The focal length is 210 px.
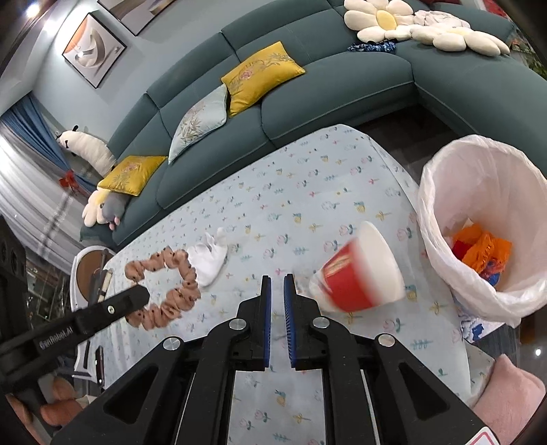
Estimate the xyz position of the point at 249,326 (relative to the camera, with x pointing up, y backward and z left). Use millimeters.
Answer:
(-39, -79, 10)

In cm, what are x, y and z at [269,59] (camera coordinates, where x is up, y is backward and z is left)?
(86.2, -82.0, 2.9)

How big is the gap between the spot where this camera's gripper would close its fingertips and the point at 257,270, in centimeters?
19.2

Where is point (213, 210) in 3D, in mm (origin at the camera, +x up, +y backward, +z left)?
(47, -480, 142)

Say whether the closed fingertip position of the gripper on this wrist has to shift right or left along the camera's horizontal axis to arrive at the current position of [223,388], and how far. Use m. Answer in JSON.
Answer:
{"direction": "left", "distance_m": 0.017}

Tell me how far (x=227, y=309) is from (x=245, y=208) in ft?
0.649

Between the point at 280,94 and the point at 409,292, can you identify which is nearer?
the point at 409,292

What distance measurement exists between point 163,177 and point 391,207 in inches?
46.44

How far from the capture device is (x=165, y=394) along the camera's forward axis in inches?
1.75

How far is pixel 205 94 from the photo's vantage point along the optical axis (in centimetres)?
112.0

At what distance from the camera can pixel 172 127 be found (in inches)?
50.23

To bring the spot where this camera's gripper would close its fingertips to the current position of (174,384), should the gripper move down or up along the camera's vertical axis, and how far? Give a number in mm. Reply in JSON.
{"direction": "down", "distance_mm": 16}

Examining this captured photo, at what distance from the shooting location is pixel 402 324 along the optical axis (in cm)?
17.5

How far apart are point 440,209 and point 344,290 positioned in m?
0.235

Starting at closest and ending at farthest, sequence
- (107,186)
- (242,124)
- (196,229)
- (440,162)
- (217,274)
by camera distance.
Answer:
(440,162) < (217,274) < (196,229) < (242,124) < (107,186)

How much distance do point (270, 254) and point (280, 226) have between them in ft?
0.161

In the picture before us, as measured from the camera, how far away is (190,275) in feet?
0.521

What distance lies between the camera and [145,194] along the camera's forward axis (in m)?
1.129

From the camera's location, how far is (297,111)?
2.372 ft

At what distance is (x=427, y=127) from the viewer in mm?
782

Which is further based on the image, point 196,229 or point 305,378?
point 196,229

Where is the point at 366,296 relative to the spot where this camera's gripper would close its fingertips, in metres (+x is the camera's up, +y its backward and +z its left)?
(-0.022, -0.041, -0.080)

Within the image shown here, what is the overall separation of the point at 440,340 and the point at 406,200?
0.595 ft

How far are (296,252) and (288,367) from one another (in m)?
0.155

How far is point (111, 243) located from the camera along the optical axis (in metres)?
1.318

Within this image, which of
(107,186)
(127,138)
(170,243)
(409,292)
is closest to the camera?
(409,292)

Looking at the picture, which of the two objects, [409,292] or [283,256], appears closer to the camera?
[409,292]
